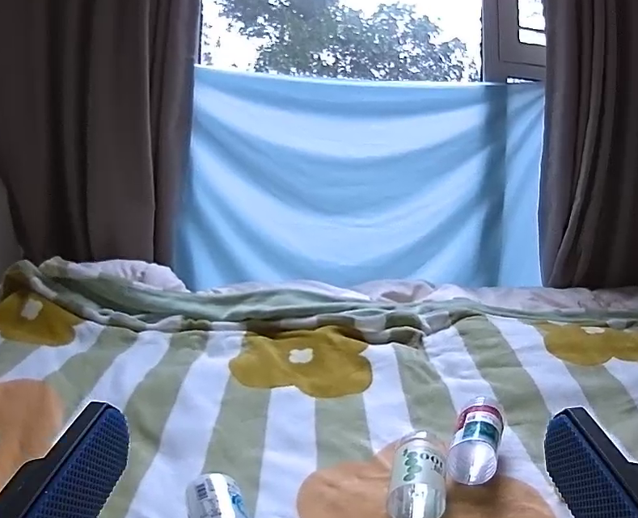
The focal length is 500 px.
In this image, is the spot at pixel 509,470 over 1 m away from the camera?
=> No.
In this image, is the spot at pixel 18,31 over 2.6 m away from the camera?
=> No.
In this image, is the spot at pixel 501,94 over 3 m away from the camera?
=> No.
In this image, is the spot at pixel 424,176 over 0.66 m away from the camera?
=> Yes.
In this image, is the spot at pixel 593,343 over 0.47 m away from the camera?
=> Yes.
